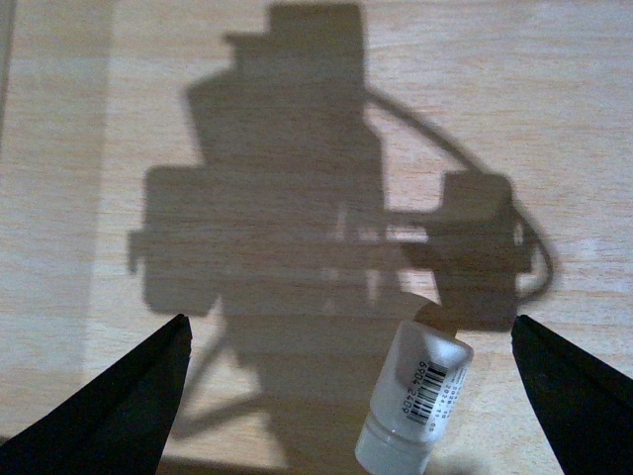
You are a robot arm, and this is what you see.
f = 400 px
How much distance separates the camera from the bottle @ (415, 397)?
~0.119 m.
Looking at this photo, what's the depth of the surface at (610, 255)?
~0.141 m.
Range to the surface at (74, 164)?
~0.170 m.
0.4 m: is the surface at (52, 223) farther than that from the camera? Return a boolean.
False
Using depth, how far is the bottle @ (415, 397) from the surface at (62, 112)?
~0.181 m.
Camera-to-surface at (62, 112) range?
~0.169 m.
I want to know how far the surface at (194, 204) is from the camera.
~0.160 m.
